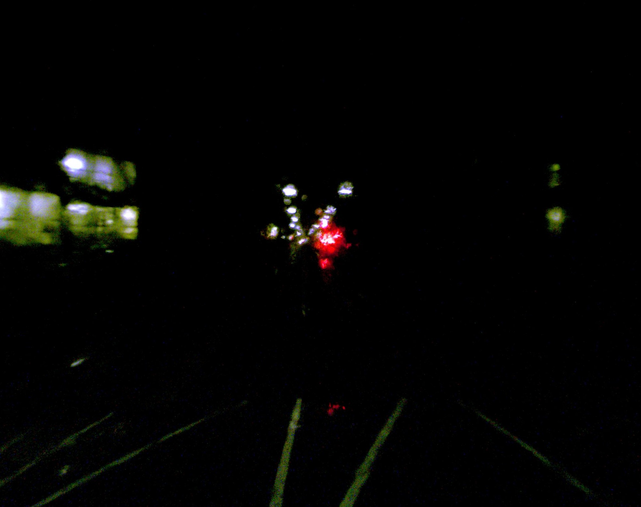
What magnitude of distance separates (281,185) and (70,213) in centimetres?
1425

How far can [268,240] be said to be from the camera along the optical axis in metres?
56.2

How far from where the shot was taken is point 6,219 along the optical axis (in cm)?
1326

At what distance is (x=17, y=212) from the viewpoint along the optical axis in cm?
1360

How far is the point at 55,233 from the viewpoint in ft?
49.5

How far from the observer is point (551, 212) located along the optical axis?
85.3 ft

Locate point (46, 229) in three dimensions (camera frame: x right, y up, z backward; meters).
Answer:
(-14.38, 1.20, -15.13)

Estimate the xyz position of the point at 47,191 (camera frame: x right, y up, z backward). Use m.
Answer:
(-13.87, 3.10, -14.61)

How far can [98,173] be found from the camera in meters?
20.5

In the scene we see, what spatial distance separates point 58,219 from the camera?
1526 centimetres

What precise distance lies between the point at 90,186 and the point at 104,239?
435cm

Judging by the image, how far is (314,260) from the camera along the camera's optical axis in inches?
928

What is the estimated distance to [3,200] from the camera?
639 inches

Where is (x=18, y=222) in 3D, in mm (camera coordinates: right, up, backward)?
(-14377, 1454, -13629)
